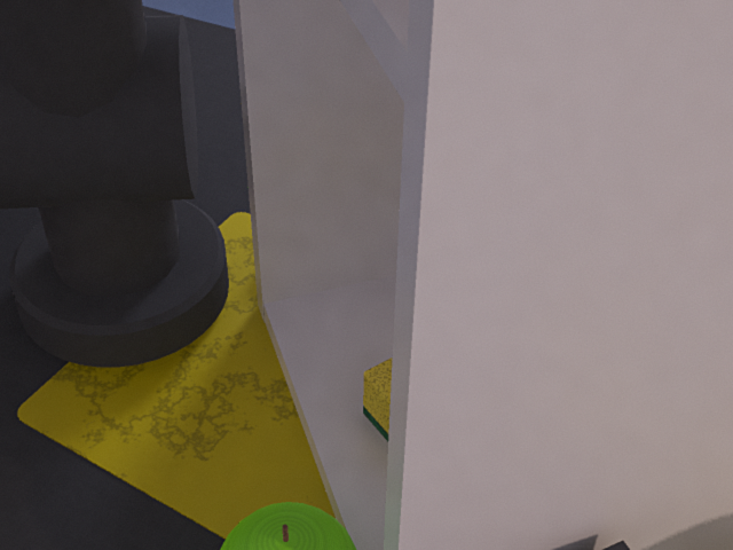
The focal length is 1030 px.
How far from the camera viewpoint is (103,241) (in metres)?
0.569

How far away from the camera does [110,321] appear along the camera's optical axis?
1.918ft

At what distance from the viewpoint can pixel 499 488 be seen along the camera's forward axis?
0.397 meters

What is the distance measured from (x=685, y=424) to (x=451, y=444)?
10.6 cm

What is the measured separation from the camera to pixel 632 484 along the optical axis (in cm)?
42.9

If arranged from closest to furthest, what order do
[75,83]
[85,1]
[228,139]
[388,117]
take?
[85,1] → [75,83] → [388,117] → [228,139]

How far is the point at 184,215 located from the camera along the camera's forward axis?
0.652 m

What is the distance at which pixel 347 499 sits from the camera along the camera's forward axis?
0.523m

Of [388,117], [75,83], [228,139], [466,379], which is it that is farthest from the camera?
[228,139]

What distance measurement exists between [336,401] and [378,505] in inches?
2.80

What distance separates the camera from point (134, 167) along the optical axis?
1.718ft

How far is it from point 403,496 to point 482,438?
0.037 m

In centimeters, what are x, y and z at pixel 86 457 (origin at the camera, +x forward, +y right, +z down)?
(55.9, -15.1, 9.9)

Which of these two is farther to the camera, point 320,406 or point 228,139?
point 228,139

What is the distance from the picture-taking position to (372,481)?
0.531 m

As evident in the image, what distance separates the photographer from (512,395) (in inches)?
14.11

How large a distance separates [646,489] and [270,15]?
0.276 metres

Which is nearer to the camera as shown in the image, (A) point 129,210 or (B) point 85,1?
(B) point 85,1

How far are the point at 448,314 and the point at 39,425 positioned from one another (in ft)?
1.104

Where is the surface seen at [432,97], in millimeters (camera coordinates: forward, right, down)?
(260, 17, -44)

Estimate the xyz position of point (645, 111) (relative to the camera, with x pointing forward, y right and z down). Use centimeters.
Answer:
(28.7, 7.7, -4.5)

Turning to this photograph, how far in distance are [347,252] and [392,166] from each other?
0.210ft

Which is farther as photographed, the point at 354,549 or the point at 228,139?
the point at 228,139
